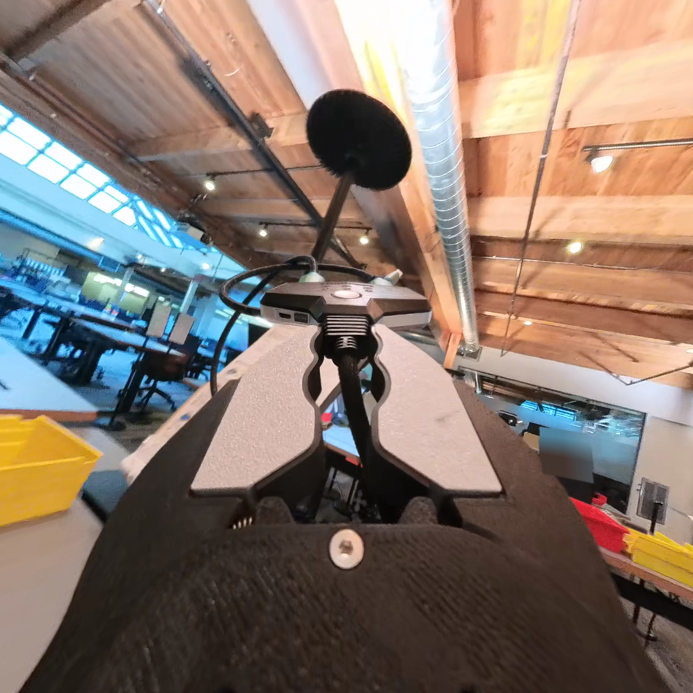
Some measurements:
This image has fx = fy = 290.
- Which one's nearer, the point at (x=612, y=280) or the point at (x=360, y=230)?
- the point at (x=612, y=280)
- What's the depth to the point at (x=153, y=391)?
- 11.7 ft
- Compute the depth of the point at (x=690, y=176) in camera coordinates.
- 7.5 ft
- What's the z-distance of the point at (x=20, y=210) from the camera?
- 15.7 ft
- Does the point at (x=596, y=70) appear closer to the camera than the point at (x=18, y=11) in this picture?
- yes
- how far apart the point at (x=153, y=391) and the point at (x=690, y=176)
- 18.2 ft
